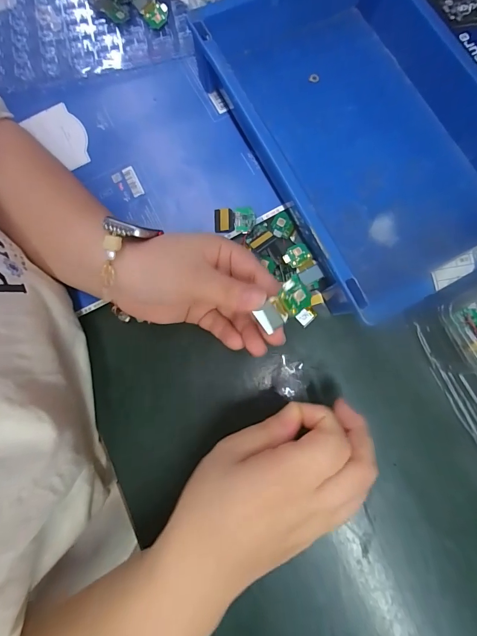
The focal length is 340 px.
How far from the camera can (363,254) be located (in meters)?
0.295

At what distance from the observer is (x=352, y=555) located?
1.010 ft

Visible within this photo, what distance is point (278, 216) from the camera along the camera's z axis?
30.4 centimetres

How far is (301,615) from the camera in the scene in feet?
1.018

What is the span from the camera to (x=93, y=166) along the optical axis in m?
0.319

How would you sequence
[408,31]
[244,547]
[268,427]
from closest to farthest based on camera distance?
[244,547]
[268,427]
[408,31]

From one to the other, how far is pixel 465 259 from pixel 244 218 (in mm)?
178

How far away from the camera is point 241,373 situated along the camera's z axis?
1.086ft

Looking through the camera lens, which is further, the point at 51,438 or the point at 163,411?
the point at 163,411

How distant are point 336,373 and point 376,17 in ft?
1.184

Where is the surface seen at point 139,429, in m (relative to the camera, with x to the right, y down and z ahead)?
(-0.086, 0.088, 0.329)

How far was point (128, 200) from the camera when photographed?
0.315 meters

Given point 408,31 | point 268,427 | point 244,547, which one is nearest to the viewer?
point 244,547

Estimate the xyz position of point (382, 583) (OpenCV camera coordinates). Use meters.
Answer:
(0.110, 0.189, 0.306)

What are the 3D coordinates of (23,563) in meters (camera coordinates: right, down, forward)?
(-0.121, 0.131, 0.231)

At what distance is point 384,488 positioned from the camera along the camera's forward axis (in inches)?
11.96

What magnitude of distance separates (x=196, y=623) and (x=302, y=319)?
7.81 inches

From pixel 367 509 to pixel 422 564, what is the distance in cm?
4.9

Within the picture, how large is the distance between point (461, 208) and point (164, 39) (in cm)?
35.0

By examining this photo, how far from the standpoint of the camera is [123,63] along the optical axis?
12.23 inches

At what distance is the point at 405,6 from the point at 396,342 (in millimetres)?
321

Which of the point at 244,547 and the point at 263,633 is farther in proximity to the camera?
the point at 263,633

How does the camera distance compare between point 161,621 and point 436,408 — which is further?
point 436,408
